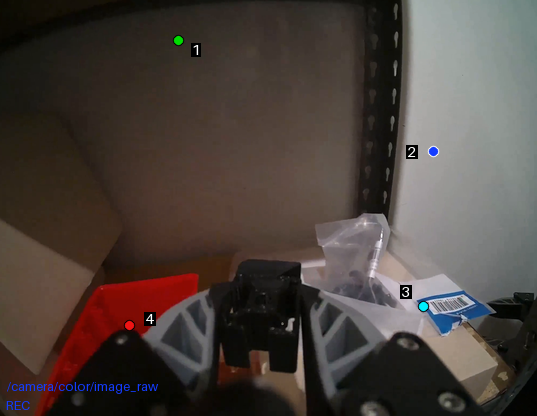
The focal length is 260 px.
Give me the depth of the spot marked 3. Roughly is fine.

About 22 centimeters.

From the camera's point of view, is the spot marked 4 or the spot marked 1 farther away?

The spot marked 1.

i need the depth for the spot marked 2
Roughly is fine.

About 44 centimeters.

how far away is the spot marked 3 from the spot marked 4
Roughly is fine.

About 29 centimeters.

